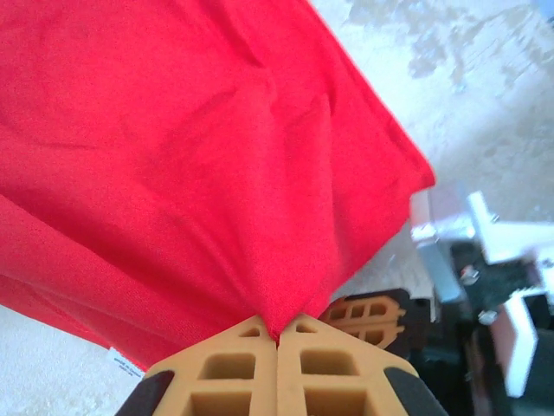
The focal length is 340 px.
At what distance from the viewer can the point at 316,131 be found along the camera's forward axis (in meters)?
0.290

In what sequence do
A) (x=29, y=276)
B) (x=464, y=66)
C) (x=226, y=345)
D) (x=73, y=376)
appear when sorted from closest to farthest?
1. (x=226, y=345)
2. (x=29, y=276)
3. (x=73, y=376)
4. (x=464, y=66)

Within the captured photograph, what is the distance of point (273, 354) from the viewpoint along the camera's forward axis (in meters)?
0.069

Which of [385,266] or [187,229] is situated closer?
[187,229]

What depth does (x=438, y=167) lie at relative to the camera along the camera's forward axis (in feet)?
1.121

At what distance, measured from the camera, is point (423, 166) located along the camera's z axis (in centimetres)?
31.7

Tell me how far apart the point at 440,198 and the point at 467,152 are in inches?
9.90

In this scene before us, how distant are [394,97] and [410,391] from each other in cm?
33.7

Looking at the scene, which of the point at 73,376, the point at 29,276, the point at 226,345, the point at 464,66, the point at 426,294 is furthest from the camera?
the point at 464,66

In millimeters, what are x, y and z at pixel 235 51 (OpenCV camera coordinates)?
(-35, -138, 302)

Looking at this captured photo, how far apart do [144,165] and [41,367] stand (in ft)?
0.525

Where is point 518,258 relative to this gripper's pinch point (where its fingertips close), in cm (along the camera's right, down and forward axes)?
(8.3, -1.6, 2.0)

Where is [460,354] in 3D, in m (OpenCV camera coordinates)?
(0.084, 0.067, 0.150)

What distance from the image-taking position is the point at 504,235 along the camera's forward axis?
118mm

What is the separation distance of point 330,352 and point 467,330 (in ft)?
0.400

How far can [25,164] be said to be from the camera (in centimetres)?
23.5

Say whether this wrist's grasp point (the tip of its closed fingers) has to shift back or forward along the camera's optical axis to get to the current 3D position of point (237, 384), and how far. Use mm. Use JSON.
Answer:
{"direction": "back", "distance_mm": 34}

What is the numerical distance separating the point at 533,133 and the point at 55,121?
47.9 cm

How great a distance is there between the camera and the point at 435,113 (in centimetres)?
35.3

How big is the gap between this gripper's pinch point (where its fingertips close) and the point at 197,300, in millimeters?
130

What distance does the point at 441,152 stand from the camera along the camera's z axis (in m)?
0.346

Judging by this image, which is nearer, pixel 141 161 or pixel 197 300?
pixel 197 300

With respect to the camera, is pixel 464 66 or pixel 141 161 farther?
pixel 464 66

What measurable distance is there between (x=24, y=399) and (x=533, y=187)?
0.501m

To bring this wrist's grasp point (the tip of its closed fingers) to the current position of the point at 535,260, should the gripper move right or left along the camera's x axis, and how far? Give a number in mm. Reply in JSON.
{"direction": "right", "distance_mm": 86}

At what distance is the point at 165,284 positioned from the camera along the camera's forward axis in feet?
0.701

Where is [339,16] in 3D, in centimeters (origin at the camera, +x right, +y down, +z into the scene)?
(6.9, -19.7, 34.8)
